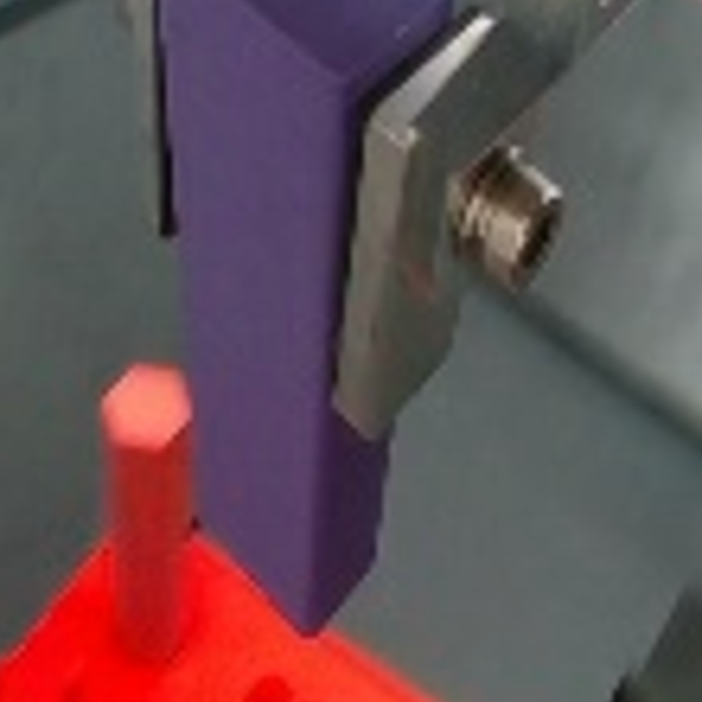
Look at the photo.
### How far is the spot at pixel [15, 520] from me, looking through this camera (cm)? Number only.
45.6

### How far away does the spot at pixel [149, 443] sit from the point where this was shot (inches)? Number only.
13.9

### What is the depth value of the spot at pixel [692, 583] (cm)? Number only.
56.2

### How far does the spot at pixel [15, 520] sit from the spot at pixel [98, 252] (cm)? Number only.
11.1

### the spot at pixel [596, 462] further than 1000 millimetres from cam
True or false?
false

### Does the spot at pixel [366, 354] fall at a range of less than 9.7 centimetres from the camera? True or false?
false

